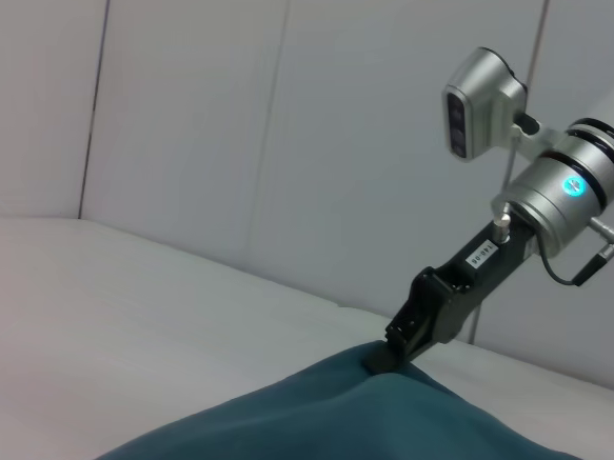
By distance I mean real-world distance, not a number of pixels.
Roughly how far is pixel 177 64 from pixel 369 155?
0.398 m

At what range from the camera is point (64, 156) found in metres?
1.144

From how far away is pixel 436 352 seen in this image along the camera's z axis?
0.736 meters

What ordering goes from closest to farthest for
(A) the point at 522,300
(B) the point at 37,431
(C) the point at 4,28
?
(B) the point at 37,431 < (A) the point at 522,300 < (C) the point at 4,28

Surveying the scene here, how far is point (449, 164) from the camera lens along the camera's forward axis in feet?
2.726

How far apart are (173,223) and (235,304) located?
1.166ft

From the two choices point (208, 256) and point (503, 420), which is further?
point (208, 256)

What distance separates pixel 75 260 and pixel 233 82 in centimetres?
37.4

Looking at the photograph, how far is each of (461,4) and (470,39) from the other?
0.157ft

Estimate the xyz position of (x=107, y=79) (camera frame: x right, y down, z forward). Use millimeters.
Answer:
(-361, -273, 1163)

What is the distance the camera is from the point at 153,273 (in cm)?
87.0

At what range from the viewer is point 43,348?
1.697 feet

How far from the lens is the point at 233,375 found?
1.758 ft

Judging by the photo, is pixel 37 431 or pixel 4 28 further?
pixel 4 28

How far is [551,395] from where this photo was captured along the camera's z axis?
2.158ft

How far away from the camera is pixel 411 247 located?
0.857 metres

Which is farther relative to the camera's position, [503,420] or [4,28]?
[4,28]

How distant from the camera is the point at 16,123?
1.051 m

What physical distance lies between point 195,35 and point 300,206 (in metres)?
0.353

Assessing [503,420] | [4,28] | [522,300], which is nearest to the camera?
[503,420]

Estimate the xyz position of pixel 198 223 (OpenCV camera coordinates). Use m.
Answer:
(-0.180, -0.011, 1.061)

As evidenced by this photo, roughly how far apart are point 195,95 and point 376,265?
1.410 feet

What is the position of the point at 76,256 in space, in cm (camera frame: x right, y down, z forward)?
(-31.9, 3.7, 88.5)
